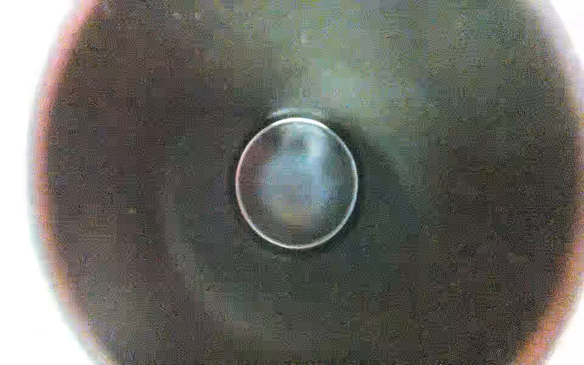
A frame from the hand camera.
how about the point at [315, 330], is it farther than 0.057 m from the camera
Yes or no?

yes

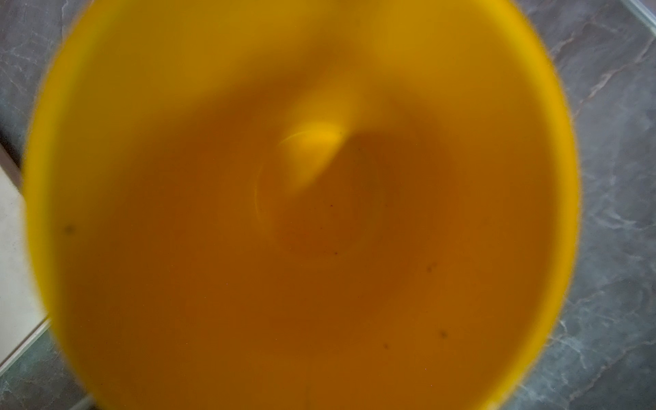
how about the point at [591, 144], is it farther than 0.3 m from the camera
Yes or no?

no

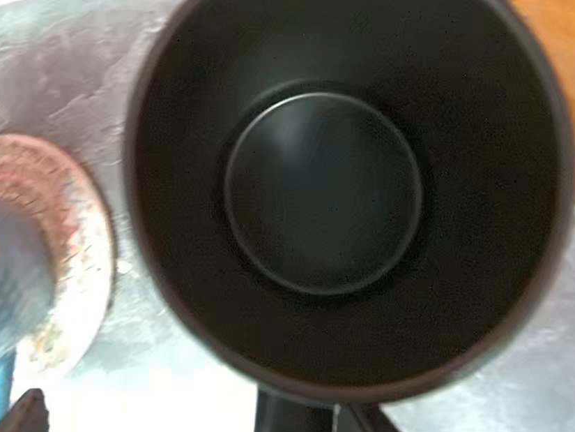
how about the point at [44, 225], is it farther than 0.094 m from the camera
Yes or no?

yes

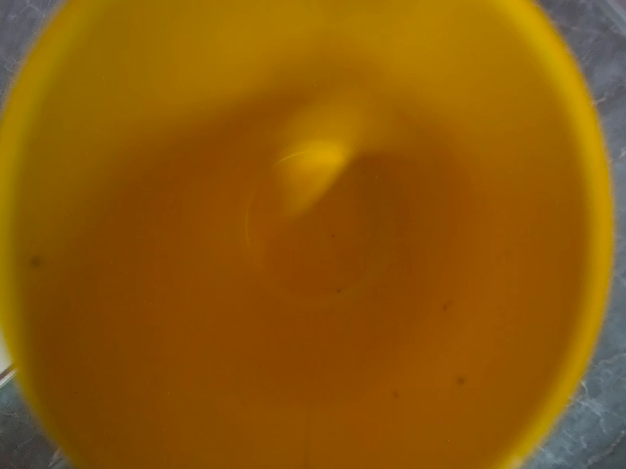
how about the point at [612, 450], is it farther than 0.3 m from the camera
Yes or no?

no

